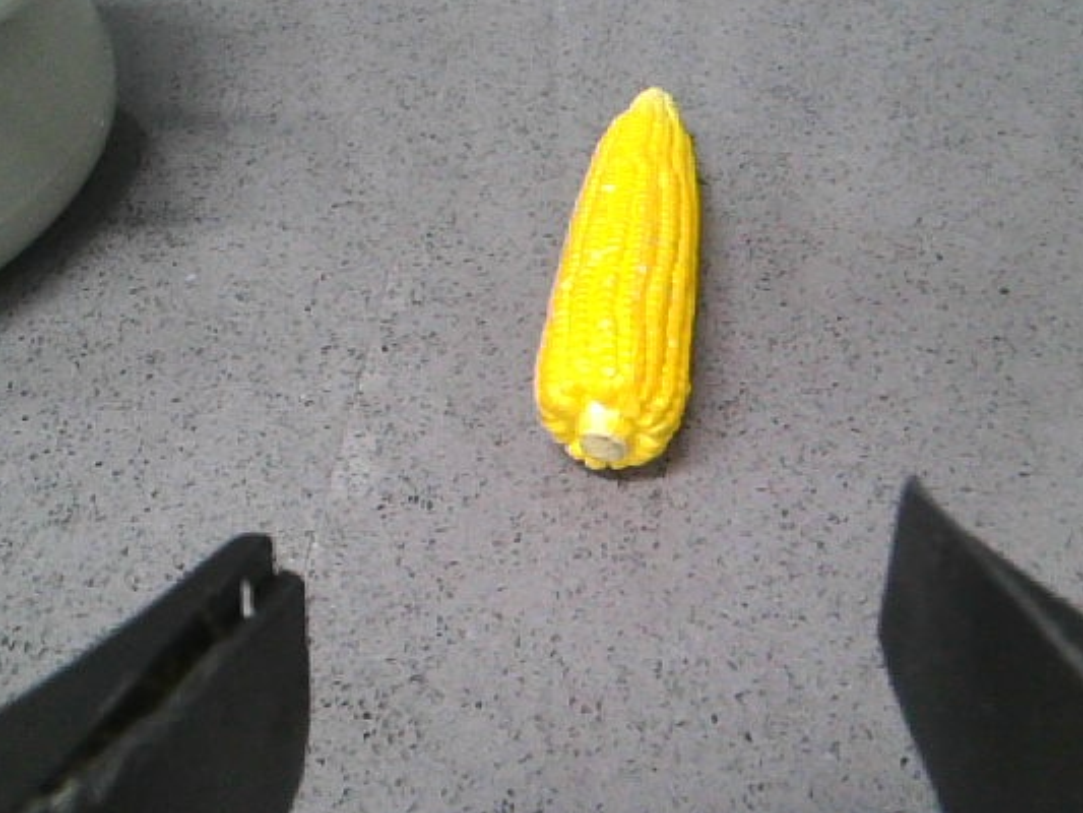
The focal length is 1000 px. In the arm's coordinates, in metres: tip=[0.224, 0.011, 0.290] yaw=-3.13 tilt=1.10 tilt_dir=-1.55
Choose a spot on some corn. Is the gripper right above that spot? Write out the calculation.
Corn: pixel (612, 387)
Spot straight below the gripper: below the picture
Offset right in the picture ~ 0.004 m
Offset up in the picture ~ 0.137 m
Picture right, in the arm's axes = (cos(yaw), sin(yaw)) = (cos(-3.13), sin(-3.13)) = (-1.000, -0.012)
Picture up, in the arm's axes = (-sin(yaw), cos(yaw)) = (0.012, -1.000)
Move = offset right * picture right + offset up * picture up = 0.004 * (-1.000, -0.012) + 0.137 * (0.012, -1.000) = (-0.002, -0.137) m
New position = tip + move = (0.224, 0.011) + (-0.002, -0.137) = (0.222, -0.126) m
Length of the move = sqrt((-0.002)**2 + (-0.137)**2) = 0.137 m
Lined up (within 0.02 m)? 0.137 >= 0.02, so no
